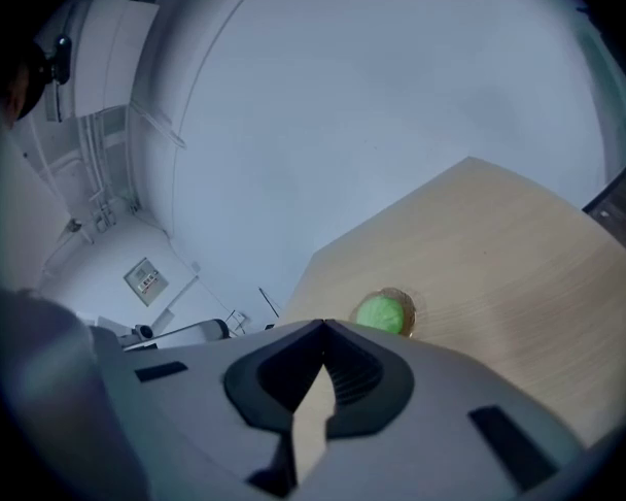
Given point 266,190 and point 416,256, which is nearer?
point 416,256

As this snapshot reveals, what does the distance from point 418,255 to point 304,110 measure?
28.17 inches

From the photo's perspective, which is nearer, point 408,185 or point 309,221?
point 408,185

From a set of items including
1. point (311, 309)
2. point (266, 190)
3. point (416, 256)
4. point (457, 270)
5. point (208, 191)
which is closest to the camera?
point (457, 270)

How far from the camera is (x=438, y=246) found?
0.307 meters

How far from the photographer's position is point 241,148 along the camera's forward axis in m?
0.748

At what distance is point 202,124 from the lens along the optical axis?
707 mm

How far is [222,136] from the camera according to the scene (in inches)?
28.63

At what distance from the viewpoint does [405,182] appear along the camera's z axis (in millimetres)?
579

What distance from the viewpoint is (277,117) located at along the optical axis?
0.585 m

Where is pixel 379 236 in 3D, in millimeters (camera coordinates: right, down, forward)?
(250, -52, 554)

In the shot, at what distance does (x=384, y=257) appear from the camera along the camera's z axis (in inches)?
17.52

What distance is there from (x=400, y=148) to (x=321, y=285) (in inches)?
25.39

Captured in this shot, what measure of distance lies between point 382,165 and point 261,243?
0.972 meters

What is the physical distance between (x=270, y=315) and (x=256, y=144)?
198.8cm

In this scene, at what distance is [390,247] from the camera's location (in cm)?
45.2

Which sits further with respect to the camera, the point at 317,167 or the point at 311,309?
the point at 317,167

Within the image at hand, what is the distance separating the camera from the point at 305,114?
546 millimetres

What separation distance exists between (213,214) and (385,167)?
1304 millimetres

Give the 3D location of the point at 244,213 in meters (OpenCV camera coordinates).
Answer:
(-0.489, -0.258, 1.048)

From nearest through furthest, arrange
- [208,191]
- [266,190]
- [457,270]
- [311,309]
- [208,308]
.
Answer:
[457,270], [311,309], [266,190], [208,191], [208,308]

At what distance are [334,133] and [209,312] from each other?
9.056 feet

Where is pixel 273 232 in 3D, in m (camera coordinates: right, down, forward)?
(-0.274, -0.124, 1.054)
